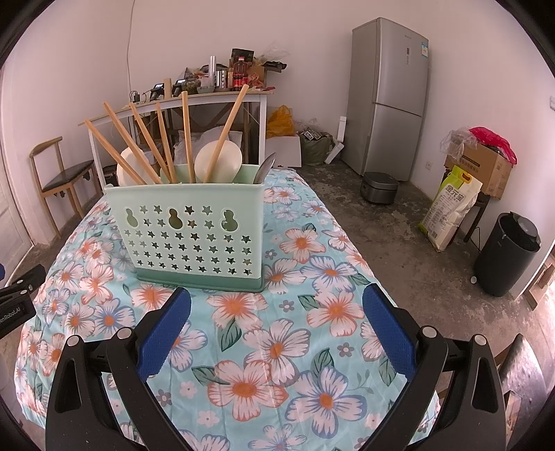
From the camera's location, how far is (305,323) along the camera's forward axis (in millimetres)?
222

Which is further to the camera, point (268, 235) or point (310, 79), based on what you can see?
point (310, 79)

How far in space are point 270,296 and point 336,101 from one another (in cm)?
232.8

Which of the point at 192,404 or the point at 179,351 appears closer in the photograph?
the point at 192,404

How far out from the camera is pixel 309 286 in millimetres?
263

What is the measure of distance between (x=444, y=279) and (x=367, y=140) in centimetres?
135.9

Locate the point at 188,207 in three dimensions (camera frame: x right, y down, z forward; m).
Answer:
(-0.084, -0.021, 0.196)

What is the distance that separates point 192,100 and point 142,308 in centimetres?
100.8

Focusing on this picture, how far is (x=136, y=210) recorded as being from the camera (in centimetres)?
19.6

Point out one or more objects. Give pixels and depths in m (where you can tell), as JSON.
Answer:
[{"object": "grey refrigerator", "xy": [389, 94], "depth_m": 1.389}, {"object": "pale spoons", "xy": [230, 160], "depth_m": 0.225}, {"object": "metal spoon", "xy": [265, 167]}, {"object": "mint-green utensil caddy", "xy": [189, 235], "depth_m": 0.215}, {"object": "wooden chopsticks", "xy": [152, 143], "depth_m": 0.213}]

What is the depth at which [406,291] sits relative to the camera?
2.803 feet

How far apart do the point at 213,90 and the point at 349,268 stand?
131.4 cm

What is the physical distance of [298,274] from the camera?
27.8 centimetres

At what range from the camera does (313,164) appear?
2099 mm

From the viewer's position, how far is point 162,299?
8.78 inches

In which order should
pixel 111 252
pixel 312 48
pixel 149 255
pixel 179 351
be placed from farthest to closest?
1. pixel 312 48
2. pixel 111 252
3. pixel 149 255
4. pixel 179 351

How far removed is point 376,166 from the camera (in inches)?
70.82

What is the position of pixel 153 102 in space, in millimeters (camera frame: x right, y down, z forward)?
(-615, -642, 809)
